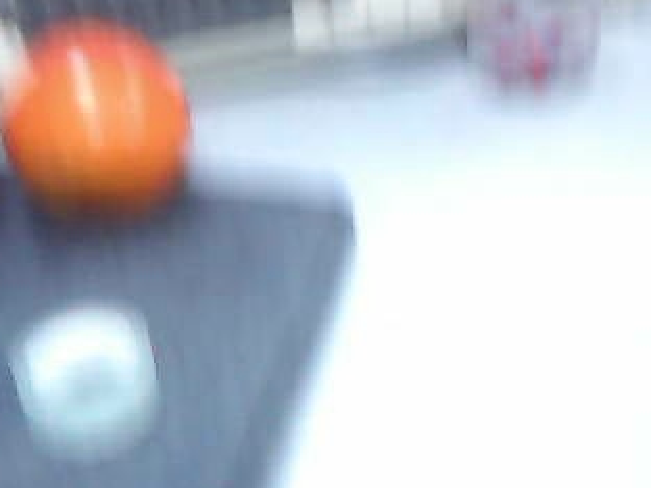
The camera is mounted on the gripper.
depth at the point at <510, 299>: 39.6cm
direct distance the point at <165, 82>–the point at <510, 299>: 17.4cm
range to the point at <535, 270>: 41.0cm
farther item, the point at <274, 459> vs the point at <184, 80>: The point at <184, 80>
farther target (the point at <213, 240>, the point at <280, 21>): The point at <280, 21>
